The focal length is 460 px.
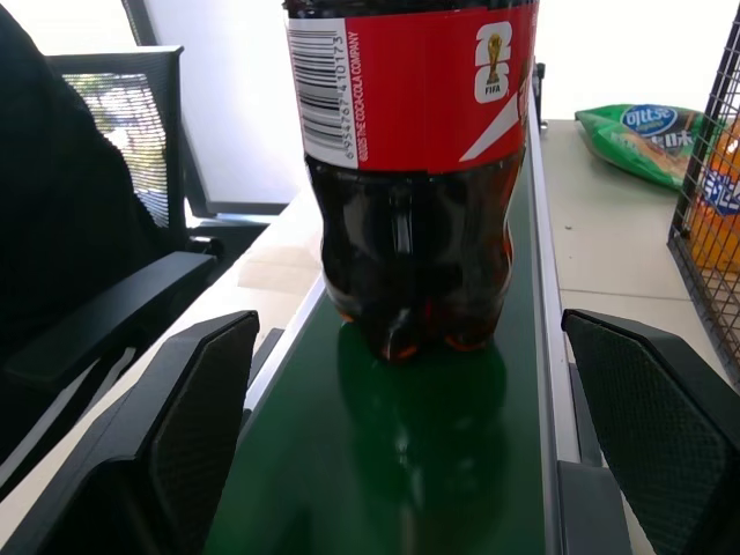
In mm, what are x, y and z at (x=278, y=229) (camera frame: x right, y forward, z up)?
(-78, 400, 43)

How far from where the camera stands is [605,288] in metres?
0.291

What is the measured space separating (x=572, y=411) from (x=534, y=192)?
15.7 cm

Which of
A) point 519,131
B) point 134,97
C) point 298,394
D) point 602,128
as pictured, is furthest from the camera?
point 134,97

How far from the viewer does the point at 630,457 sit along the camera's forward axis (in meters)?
0.076

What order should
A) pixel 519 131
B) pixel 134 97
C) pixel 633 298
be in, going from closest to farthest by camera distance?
pixel 519 131 < pixel 633 298 < pixel 134 97

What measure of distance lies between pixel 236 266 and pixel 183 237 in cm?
41.1

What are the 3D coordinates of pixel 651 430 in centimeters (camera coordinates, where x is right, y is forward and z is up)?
(4.4, 7.0, -2.4)

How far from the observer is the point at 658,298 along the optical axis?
27.9cm

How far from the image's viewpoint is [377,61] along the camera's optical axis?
10.2cm

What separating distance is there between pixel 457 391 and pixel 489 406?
0.011 meters

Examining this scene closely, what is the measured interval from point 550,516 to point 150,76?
754 millimetres

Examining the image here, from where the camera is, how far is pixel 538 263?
189 millimetres

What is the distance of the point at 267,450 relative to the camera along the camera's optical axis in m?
0.124

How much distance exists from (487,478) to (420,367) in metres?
0.042

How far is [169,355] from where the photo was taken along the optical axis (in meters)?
0.073

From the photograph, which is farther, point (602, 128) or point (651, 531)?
point (602, 128)

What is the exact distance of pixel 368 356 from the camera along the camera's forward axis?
152 mm

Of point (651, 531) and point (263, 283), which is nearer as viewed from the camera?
point (651, 531)

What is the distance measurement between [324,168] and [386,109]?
28 millimetres

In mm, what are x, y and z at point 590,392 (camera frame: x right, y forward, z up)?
(45, 91, -23)

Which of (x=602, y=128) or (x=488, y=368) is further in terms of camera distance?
(x=602, y=128)

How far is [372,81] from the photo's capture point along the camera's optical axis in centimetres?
10.5
